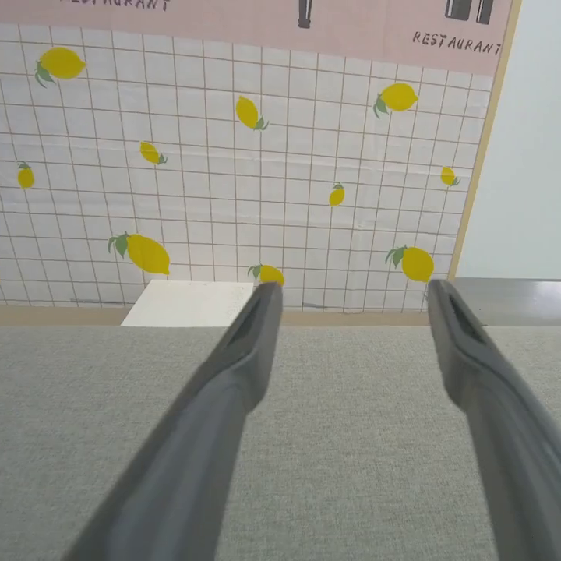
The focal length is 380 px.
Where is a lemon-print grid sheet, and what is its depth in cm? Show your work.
Pixel: (16, 176)
Edge pixels: (155, 277), (167, 37)
Size in pixels = sqrt((167 - 155)**2 + (277 - 37)**2) = 240 px
Actual size ~ 46.4 cm
Depth = focal length * actual size / size in pixels = 380 * 46.4 / 240 = 73.5 cm
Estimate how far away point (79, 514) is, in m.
0.18
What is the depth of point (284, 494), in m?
0.20
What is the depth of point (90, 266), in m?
0.80
